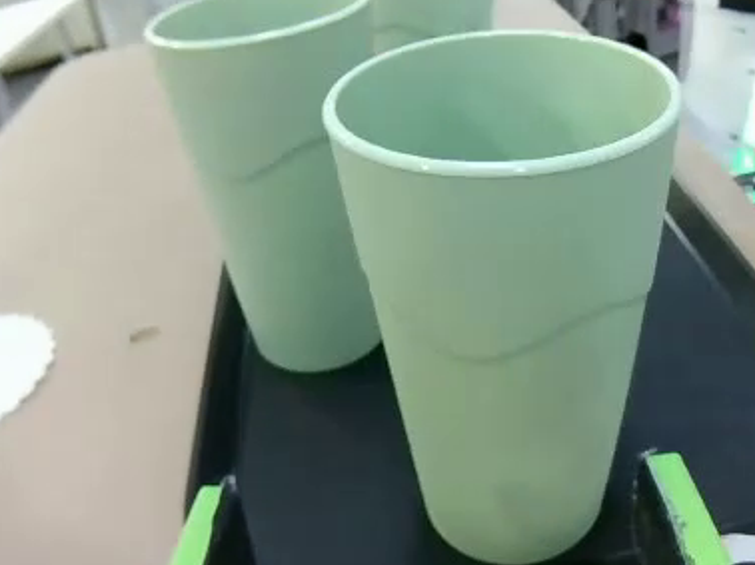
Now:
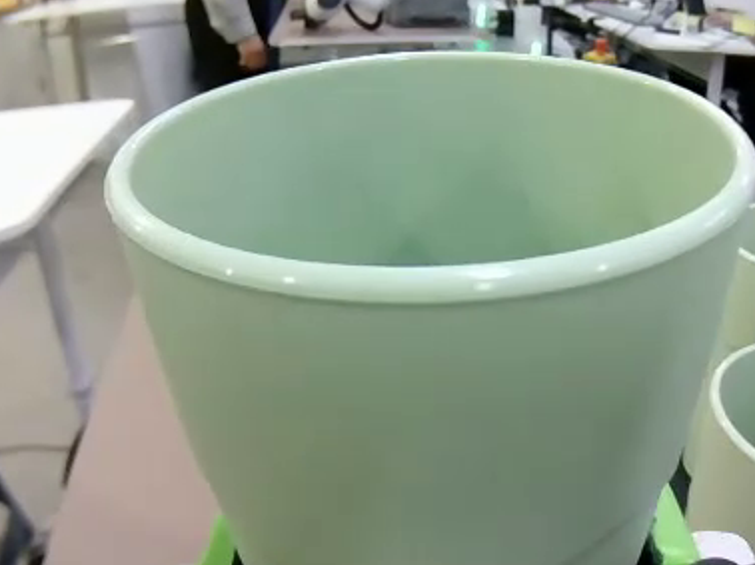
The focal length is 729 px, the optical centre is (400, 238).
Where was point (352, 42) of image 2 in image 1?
out of view
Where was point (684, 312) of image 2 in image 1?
on the gripper
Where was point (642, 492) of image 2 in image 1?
on the gripper
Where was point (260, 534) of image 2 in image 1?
on the gripper
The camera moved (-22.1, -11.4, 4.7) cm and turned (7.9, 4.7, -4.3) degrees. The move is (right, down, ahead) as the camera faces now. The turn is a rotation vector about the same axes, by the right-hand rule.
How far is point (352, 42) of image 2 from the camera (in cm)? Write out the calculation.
In image 1: out of view, so can't triangulate
Depth by eye: about 183.9 cm
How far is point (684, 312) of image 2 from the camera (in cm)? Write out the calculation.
In image 1: it moves with the camera, so can't triangulate
Depth by eye: about 6.6 cm
